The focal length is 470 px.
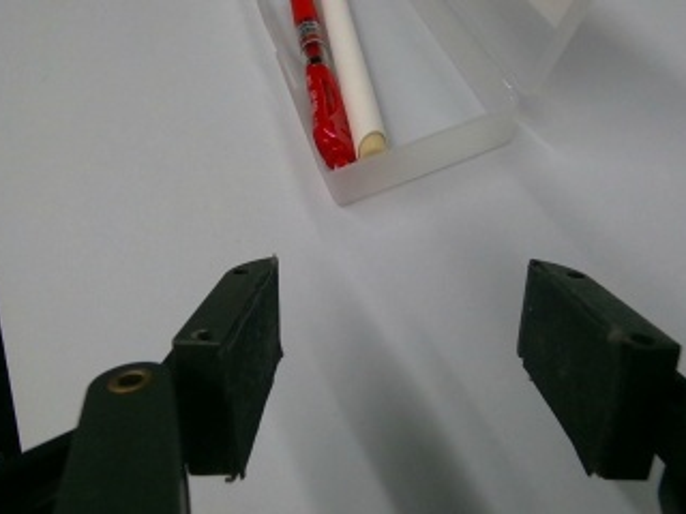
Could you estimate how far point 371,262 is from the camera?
6.27 inches

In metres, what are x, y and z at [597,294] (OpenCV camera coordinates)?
(0.045, 0.007, 0.081)

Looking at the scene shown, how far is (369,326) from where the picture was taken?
0.149m

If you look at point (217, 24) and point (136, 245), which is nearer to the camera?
point (136, 245)

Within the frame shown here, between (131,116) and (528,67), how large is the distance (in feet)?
0.590

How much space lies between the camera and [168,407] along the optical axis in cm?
6.1

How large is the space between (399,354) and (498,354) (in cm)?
2.9

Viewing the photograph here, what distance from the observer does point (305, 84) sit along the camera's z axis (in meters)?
0.208

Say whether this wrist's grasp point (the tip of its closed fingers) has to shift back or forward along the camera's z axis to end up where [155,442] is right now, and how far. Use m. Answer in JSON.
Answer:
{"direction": "back", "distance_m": 0.056}

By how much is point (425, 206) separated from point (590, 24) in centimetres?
11.0

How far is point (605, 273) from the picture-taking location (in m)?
0.140

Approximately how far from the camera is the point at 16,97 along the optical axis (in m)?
0.255

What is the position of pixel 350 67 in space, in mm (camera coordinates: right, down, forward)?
(3, -79, 193)

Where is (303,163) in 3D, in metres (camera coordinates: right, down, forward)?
(-0.016, -0.037, 0.187)

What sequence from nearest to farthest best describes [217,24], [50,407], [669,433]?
[669,433] → [50,407] → [217,24]

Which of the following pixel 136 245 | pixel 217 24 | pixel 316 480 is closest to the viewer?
pixel 316 480

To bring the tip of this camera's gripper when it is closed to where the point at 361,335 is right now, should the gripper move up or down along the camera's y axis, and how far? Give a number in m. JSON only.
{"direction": "down", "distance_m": 0.018}

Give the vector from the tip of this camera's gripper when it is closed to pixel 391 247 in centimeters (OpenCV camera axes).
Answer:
(0.5, -1.0, 4.8)

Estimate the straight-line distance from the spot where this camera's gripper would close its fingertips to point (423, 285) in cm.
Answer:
4.2

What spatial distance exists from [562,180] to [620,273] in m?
0.037

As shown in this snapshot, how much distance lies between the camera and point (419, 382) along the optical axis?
137mm

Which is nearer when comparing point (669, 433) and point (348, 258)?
point (669, 433)

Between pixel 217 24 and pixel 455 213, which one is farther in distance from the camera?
pixel 217 24

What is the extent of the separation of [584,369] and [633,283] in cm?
7.8

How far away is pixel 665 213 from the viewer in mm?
145

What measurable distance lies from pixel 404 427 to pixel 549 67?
0.123 m

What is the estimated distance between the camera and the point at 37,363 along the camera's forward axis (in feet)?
0.558
